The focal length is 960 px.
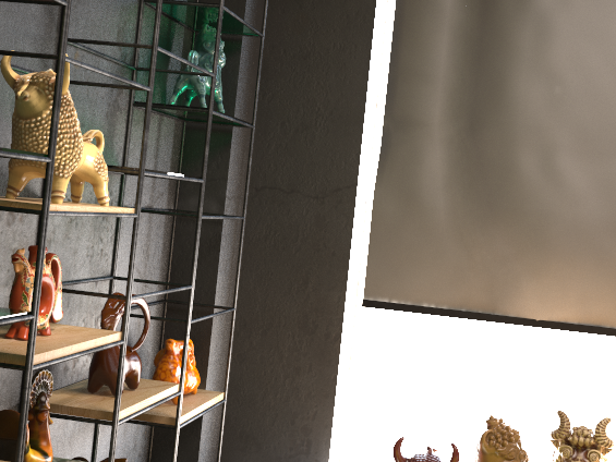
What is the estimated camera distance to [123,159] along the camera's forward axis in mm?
3139

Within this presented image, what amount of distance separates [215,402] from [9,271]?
1.17 metres

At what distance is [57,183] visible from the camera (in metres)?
2.27

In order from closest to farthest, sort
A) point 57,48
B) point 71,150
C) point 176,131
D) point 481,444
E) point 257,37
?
point 71,150 < point 57,48 < point 481,444 < point 176,131 < point 257,37

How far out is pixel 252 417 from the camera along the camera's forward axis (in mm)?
3909

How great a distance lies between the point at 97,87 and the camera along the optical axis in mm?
2902

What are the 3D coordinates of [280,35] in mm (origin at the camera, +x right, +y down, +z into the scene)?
(-108, -786, 3875)

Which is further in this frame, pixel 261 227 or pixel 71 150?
pixel 261 227

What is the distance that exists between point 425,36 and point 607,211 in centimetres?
98

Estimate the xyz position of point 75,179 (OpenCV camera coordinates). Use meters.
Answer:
(-0.58, -0.13, 2.50)

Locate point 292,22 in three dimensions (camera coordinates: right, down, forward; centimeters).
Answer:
(-6, -84, 386)

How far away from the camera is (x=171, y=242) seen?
11.9 feet

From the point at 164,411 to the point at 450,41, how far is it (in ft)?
5.77

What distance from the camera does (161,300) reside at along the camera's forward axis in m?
3.61

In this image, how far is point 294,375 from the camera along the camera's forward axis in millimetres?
3871

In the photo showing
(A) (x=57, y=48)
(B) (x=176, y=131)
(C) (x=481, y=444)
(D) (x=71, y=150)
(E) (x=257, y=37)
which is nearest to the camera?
(D) (x=71, y=150)

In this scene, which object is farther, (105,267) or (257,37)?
(257,37)

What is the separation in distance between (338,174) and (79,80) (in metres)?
1.31

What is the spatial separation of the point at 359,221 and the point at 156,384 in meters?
1.22

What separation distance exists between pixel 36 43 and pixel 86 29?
0.93 ft

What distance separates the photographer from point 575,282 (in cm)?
362

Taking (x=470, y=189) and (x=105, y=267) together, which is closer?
(x=105, y=267)

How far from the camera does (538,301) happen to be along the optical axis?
3651 millimetres
